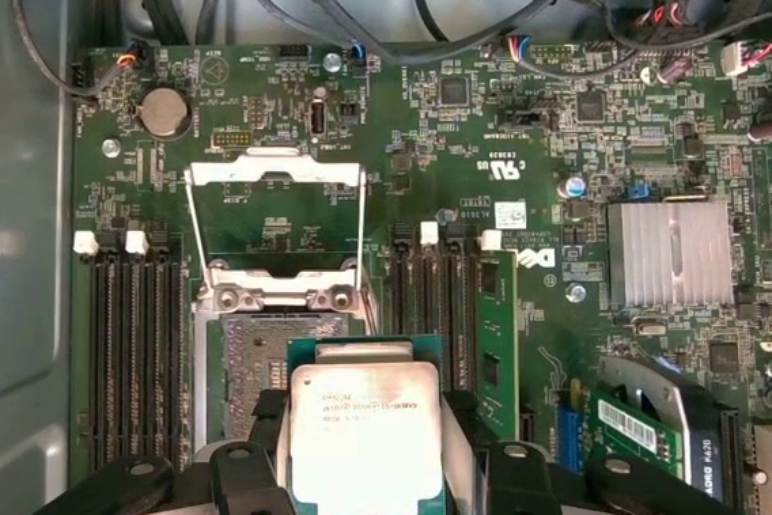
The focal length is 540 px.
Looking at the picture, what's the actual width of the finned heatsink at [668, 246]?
46 mm.
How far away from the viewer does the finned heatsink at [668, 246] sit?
213 mm.
